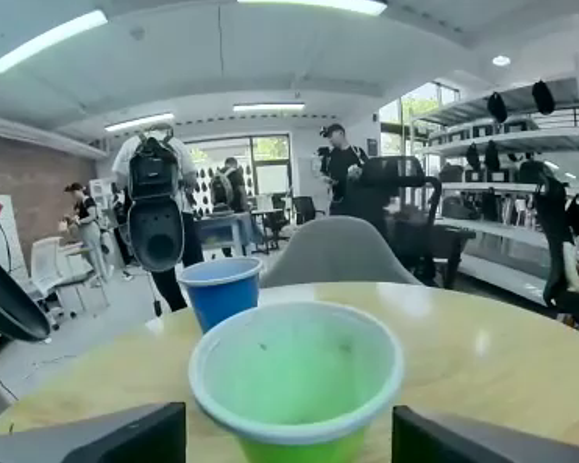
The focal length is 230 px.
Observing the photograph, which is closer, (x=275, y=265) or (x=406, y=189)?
(x=275, y=265)

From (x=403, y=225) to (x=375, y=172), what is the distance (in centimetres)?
34.1

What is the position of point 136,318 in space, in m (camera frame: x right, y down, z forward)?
(-1.541, 0.802, 2.008)

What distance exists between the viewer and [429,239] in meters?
1.210

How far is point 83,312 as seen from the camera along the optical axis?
2.188 metres

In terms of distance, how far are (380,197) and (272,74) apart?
3.272 m

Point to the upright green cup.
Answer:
[292, 396]

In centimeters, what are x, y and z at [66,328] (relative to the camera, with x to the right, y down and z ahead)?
(-238.1, 86.8, 179.9)

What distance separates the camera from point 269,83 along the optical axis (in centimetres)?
379.7

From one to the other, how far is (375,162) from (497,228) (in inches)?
60.44

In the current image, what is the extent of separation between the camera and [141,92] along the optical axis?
3.379 meters

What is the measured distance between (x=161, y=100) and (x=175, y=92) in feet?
0.889

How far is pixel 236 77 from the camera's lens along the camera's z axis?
3.551 metres

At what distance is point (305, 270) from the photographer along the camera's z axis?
2.489ft

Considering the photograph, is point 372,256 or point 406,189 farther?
point 406,189

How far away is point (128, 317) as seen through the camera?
2040 mm

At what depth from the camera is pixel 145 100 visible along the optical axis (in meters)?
3.454

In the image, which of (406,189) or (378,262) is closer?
(378,262)
